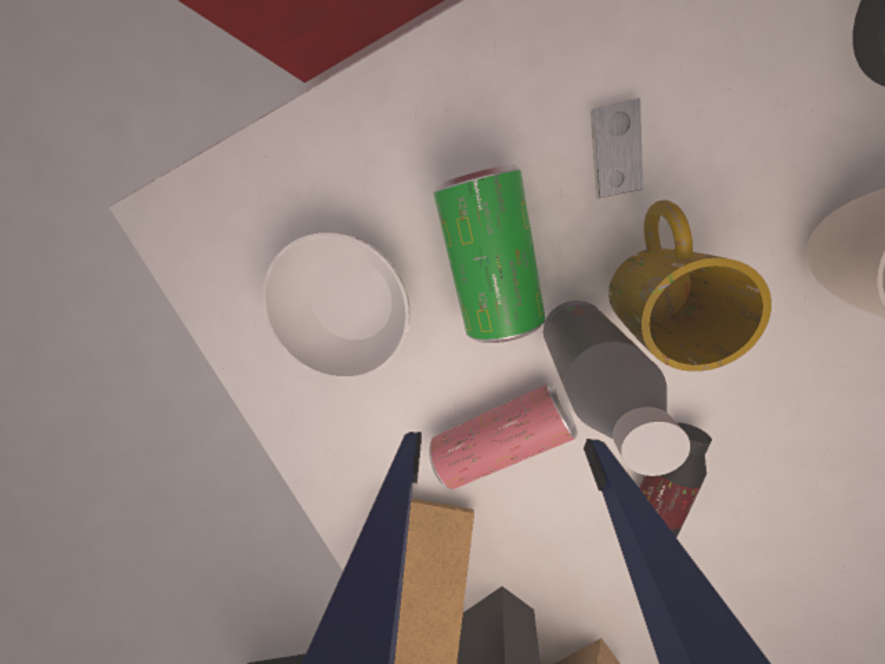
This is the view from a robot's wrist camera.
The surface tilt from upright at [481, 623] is 0 deg.
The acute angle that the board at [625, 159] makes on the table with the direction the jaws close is 77 deg.
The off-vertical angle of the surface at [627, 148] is 90 deg.
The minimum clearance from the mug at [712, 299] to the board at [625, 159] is 2 centimeters.
